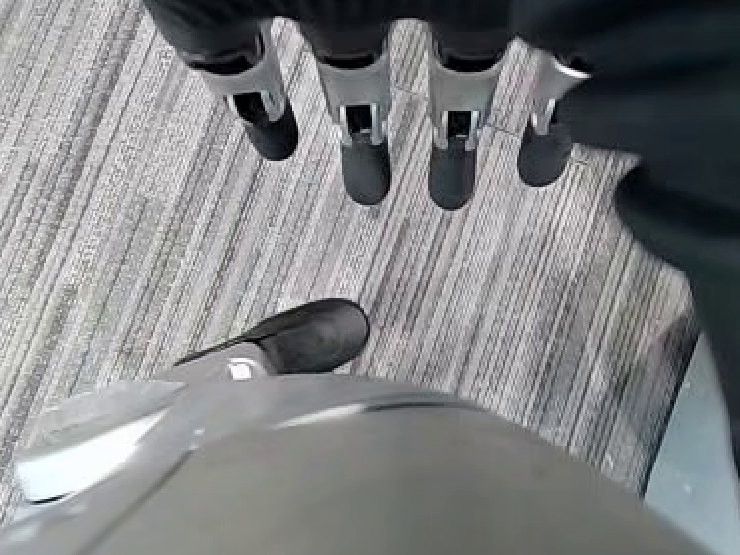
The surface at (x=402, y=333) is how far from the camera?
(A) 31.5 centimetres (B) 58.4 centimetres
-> B
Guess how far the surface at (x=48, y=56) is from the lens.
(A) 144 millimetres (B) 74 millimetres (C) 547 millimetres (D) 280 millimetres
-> C
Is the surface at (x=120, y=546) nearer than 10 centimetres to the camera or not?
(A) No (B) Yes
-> A
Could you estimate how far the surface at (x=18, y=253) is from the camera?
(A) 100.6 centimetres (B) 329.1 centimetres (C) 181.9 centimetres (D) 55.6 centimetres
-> D
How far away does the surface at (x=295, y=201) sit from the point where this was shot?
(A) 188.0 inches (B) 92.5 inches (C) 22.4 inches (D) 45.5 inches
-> C
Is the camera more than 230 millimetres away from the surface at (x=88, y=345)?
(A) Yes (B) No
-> A
